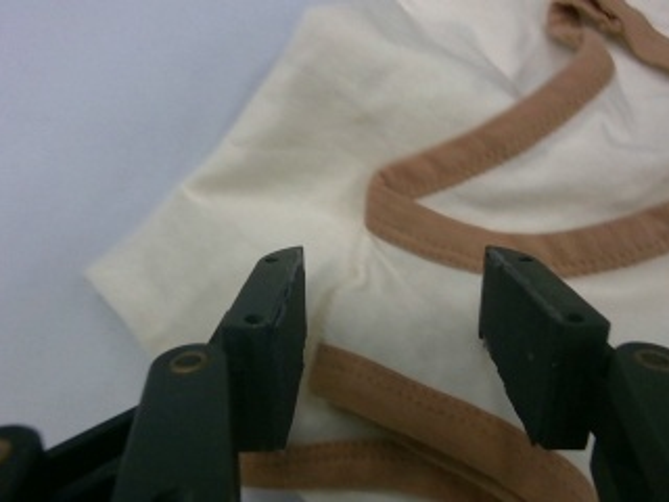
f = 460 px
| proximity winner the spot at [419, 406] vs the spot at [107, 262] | spot at [419, 406] |
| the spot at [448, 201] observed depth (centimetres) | 12 |
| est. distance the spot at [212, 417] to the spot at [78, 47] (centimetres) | 15 |
